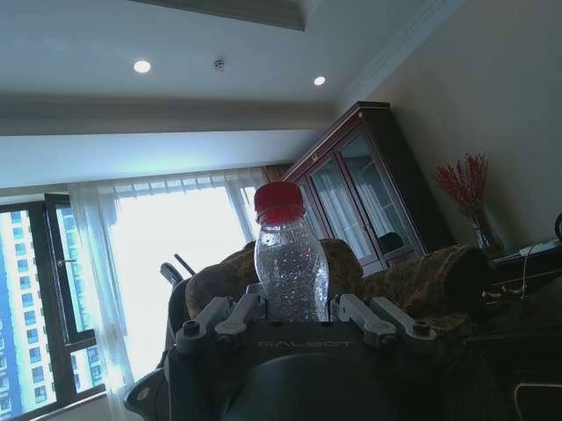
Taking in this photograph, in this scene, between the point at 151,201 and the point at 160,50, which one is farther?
the point at 151,201

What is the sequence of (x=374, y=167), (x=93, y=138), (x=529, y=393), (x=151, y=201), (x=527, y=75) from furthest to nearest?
(x=151, y=201) > (x=374, y=167) > (x=93, y=138) > (x=527, y=75) > (x=529, y=393)

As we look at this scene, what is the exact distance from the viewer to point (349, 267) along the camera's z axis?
1.83 m

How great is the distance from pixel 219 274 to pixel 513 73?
230.5 centimetres

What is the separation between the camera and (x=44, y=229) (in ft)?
9.73

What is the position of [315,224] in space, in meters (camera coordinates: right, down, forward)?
(0.401, 0.118, 3.510)

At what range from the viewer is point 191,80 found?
2.61m

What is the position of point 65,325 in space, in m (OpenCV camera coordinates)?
(-1.717, 0.925, 2.768)

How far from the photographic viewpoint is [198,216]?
3.57m

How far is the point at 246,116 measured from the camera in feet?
10.43

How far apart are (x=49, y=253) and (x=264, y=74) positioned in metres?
2.38

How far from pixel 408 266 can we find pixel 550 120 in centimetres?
151.3

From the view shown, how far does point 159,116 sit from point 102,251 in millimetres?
1282

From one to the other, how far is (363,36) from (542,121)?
1442 millimetres

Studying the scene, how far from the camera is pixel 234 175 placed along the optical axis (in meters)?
3.95

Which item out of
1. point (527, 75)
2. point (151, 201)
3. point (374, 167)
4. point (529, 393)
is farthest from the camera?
point (151, 201)

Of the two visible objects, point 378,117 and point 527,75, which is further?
point 378,117

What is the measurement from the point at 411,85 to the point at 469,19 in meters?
0.60

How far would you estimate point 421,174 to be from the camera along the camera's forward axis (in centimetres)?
289.3

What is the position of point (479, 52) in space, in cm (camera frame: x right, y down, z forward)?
(143.8, -114.0, 240.5)

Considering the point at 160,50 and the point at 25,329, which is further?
the point at 25,329

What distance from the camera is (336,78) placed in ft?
10.55

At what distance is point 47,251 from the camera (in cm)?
291.5
